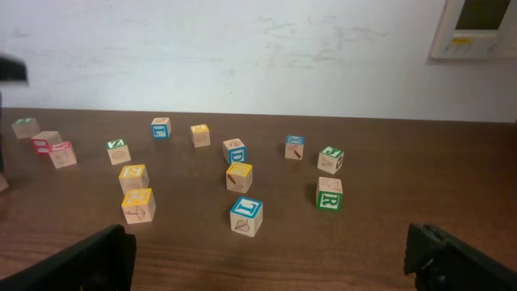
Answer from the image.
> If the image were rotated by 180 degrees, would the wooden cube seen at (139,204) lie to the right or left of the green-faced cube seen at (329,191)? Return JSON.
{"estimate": "right"}
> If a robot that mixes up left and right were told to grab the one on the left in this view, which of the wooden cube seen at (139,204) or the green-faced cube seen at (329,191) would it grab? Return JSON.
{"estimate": "the green-faced cube"}
